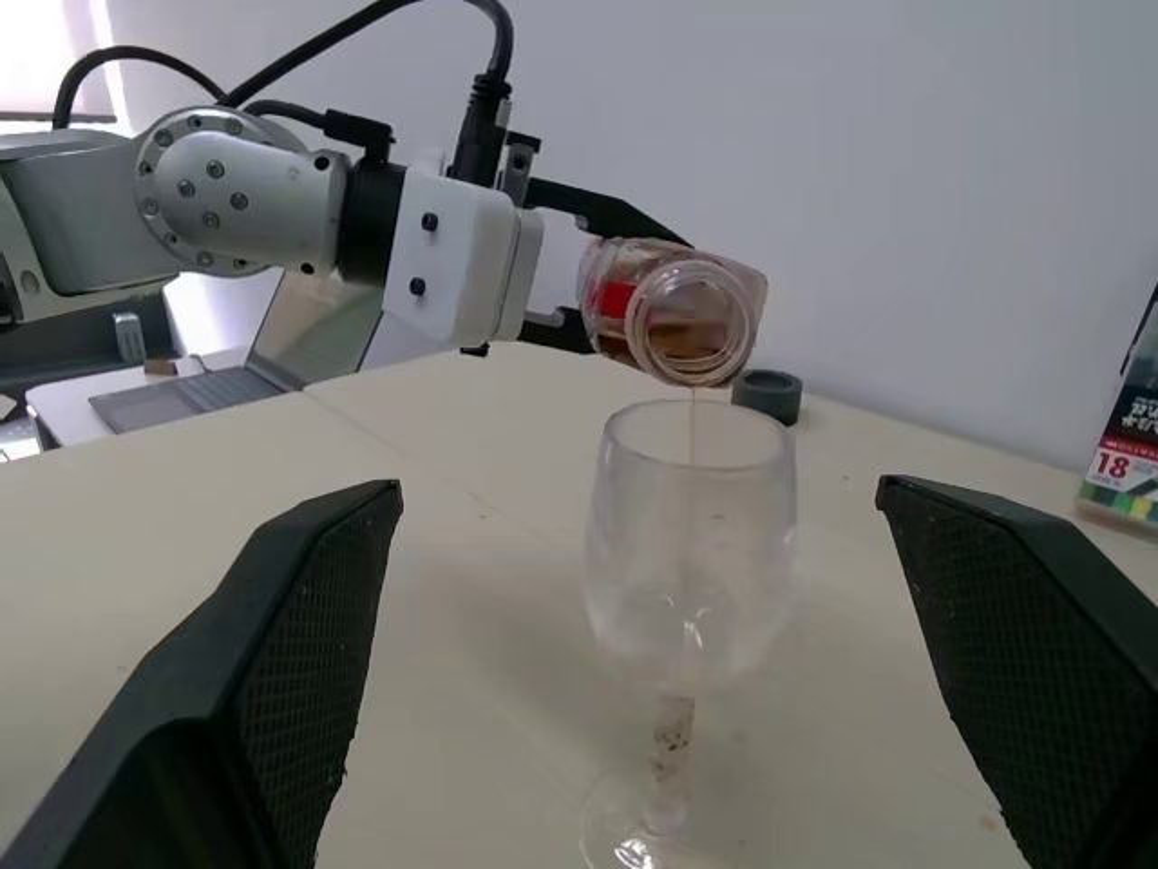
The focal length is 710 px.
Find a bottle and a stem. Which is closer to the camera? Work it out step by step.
Bottle: at (670, 308), depth: about 22.2 cm
Stem: at (664, 815), depth: about 28.8 cm
Compare the depths: 22.2 < 28.8
Closer to the camera: bottle
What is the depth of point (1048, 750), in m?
0.068
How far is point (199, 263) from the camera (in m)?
0.252
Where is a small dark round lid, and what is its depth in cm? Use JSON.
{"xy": [766, 390], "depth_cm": 63.2}
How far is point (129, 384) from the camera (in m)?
0.923
